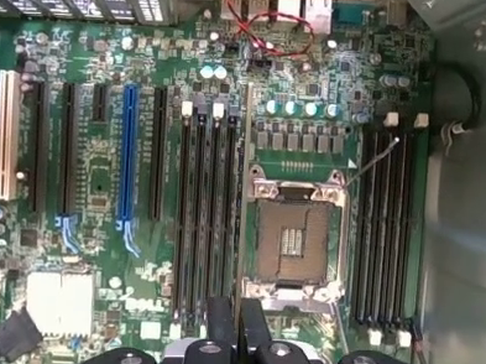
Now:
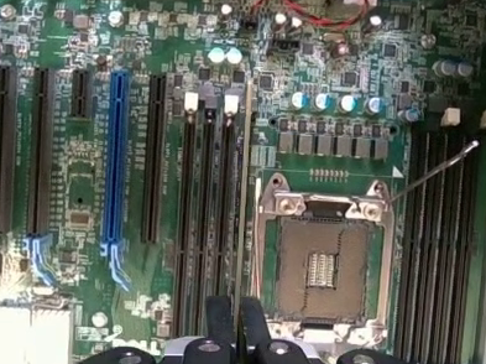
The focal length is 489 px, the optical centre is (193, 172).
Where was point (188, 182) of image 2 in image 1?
[185, 172]
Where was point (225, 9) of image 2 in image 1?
[213, 36]
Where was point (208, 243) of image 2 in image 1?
[201, 220]
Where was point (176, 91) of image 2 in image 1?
[175, 99]
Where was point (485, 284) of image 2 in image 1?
[423, 252]
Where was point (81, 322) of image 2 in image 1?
[100, 285]
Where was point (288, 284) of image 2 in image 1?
[265, 253]
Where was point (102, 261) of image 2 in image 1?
[117, 236]
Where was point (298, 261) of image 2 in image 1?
[273, 235]
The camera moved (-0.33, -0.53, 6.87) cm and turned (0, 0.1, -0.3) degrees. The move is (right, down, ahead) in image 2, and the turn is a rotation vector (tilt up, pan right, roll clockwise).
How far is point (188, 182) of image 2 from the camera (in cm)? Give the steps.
Same point in image 1: (185, 172)
Lens distortion: small
Without the rotation = (185, 172) rotated by (0, -0.1, 0.3) degrees = (184, 172)
Shift in y = 172 - 182 = -10 px
Pixels from centre = 172 - 172 = 0 px
Depth = (focal length × move down - pixels from centre × move ahead) / shift = (489 × (-0.53) - 0 × 6.87) / (-10) = (-259.17 - 0) / (-10) = -259.17 / (-10) = 25.9 cm
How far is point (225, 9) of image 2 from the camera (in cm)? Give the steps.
Same point in image 1: (213, 36)
Lens distortion: small
Without the rotation = (213, 36) rotated by (0, -0.1, 0.3) degrees = (213, 36)
Shift in y = 36 - 9 = 27 px
Pixels from centre = 36 - 172 = -136 px
Depth = (focal length × move down - pixels from centre × move ahead) / shift = (489 × (-0.53) - (-136) × 6.87) / 27 = (-259.17 - (-934.32)) / 27 = 675.15 / 27 = 25.0 cm
